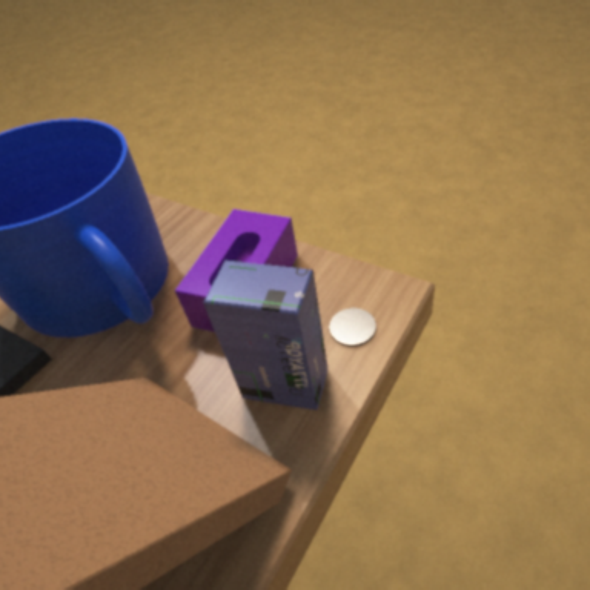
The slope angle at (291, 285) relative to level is 0 deg.
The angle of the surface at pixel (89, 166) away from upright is 3 deg.
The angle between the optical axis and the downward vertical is 43 deg.
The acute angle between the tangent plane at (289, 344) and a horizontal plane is 90 deg.
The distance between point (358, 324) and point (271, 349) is 7.2cm.
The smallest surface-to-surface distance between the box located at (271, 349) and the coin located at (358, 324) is 1.7cm.
